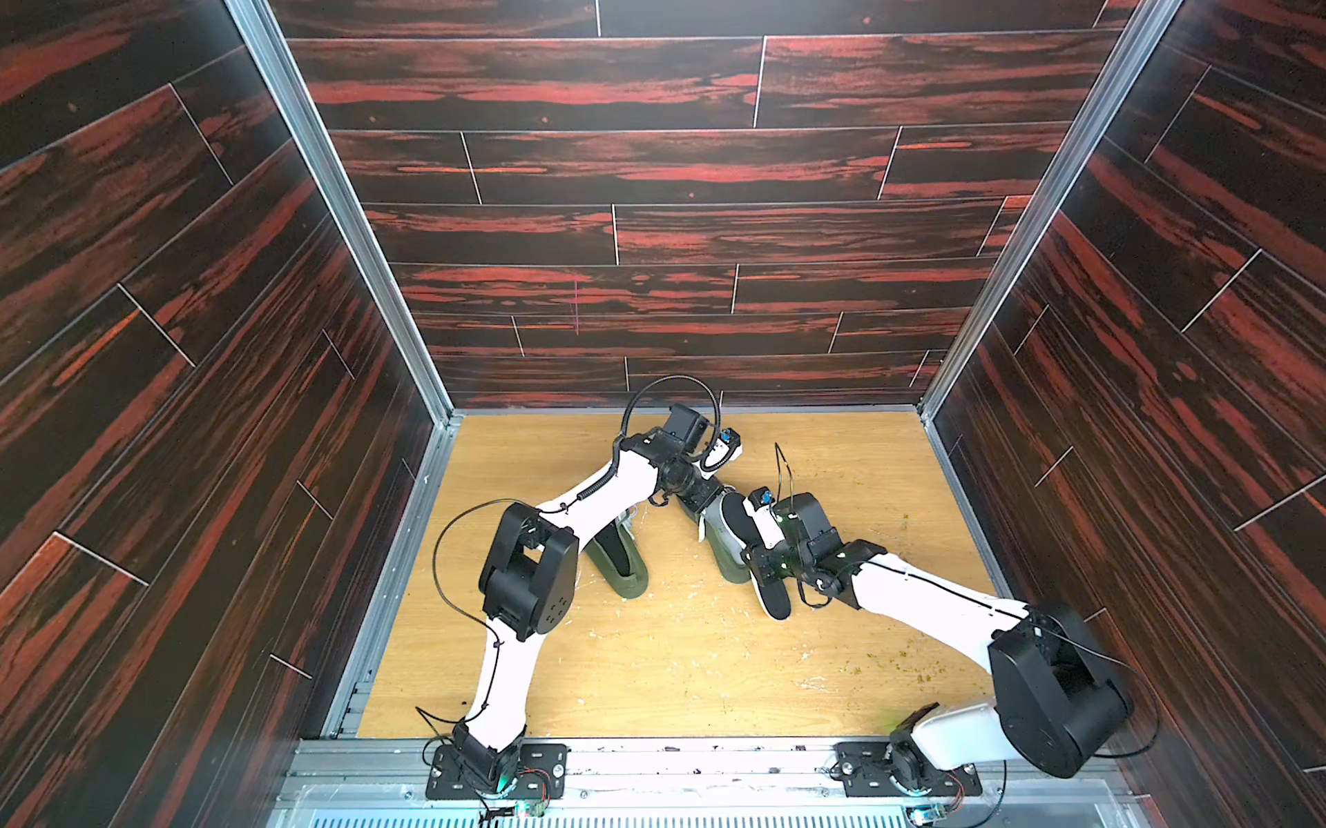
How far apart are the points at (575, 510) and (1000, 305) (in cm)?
95.1
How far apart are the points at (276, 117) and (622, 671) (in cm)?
99.9
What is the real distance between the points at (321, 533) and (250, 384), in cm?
27.6
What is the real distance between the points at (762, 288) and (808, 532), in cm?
52.0
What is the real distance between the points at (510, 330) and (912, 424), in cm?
94.4
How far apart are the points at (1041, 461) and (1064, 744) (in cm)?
61.1
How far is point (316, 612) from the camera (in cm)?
82.0
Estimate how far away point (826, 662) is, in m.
0.859
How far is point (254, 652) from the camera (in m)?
0.692
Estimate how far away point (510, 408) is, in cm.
125.6
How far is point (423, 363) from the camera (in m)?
1.119
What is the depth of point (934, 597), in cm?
53.0
